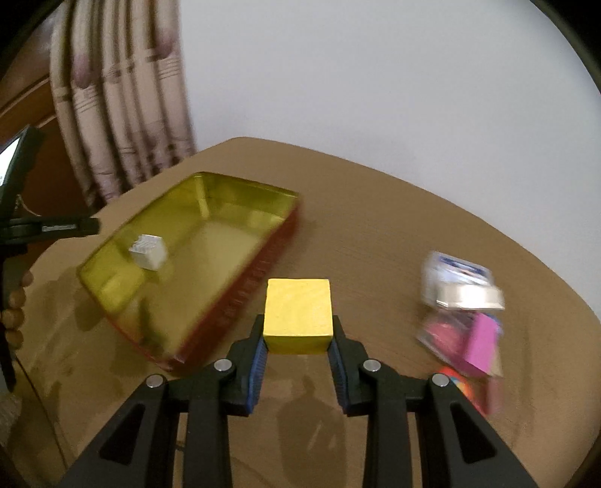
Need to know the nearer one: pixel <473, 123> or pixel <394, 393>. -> Pixel <394, 393>.
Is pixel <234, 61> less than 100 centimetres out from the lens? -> Yes.
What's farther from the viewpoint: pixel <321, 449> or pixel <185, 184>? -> Pixel <185, 184>.
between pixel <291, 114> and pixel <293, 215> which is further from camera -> Pixel <291, 114>.
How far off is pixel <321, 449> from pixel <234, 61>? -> 80.7 centimetres.
